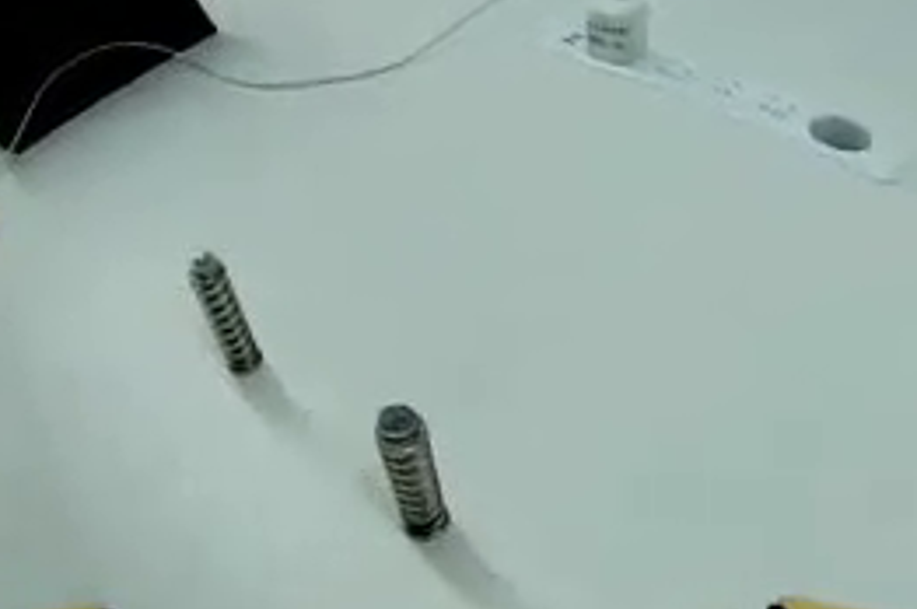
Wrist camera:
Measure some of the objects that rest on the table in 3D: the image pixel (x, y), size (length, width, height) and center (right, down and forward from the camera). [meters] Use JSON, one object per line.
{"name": "metal spring", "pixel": [404, 442], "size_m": [0.012, 0.012, 0.057], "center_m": [-0.013, 0.057, 0.223]}

